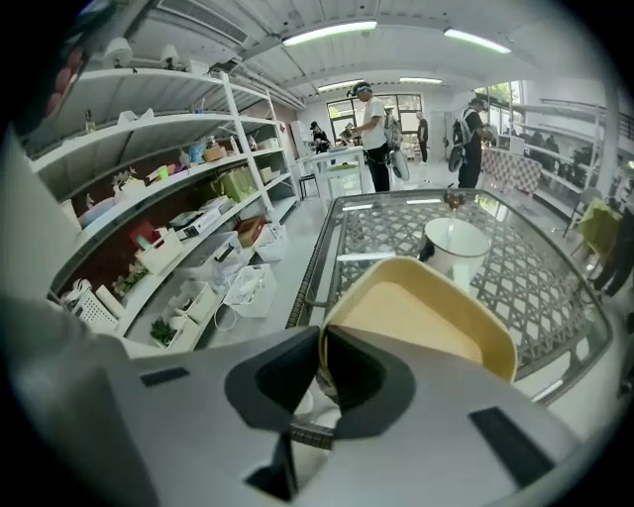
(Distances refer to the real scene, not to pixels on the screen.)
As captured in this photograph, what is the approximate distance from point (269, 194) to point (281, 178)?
740mm

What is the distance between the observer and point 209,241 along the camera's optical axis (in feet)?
3.673

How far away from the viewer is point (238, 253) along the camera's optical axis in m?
1.106

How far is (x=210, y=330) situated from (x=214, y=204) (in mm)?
1047

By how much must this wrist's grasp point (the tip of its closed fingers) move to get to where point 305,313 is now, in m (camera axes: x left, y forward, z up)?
(0.019, 0.114, -0.043)

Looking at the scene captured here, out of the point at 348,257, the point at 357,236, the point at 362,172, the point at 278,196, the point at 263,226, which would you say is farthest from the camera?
the point at 278,196

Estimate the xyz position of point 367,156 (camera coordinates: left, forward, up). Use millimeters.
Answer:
(-533, 1572, 1128)

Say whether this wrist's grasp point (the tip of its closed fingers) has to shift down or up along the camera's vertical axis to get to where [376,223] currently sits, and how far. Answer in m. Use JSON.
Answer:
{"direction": "up", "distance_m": 0.128}

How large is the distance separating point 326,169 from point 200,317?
188.7cm

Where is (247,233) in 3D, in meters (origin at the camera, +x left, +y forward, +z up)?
(0.796, 1.483, 0.194)

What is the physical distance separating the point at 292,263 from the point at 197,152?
4.210ft

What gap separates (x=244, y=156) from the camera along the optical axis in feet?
4.202

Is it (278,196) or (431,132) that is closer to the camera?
(278,196)

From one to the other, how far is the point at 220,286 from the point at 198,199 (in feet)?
3.407

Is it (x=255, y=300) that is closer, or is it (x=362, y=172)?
(x=255, y=300)

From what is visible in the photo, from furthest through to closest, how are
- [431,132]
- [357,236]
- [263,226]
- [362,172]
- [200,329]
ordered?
[431,132], [263,226], [362,172], [200,329], [357,236]

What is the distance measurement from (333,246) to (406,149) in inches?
262.27

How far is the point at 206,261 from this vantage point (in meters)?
0.805

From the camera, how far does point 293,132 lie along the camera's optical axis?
12.497 ft

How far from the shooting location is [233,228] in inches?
68.19

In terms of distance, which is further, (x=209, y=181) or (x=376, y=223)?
(x=209, y=181)

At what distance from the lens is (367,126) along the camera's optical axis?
1.303 m

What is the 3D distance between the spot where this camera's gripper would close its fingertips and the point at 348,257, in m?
0.214

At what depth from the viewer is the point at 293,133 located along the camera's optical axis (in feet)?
12.568

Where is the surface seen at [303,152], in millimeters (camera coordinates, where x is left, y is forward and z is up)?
(585, 4197, 3103)

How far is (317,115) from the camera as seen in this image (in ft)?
13.900

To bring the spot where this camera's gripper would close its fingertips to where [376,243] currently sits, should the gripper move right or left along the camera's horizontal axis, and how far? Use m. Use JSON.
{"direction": "right", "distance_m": 0.129}
